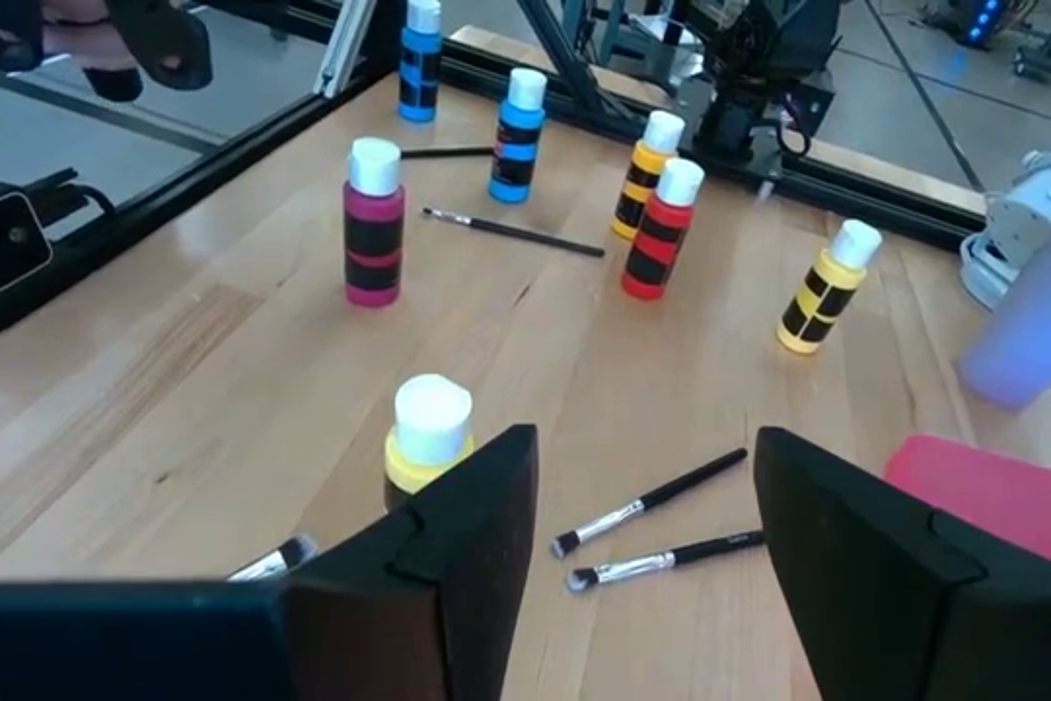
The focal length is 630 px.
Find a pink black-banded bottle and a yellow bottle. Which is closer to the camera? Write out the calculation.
Pink black-banded bottle: pixel (374, 221), depth ≈ 35.3 cm
Yellow bottle: pixel (429, 433), depth ≈ 22.4 cm
Comparison: 22.4 < 35.3
Closer to the camera: yellow bottle
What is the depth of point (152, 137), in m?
1.875
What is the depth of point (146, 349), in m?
0.333
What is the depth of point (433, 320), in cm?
40.0
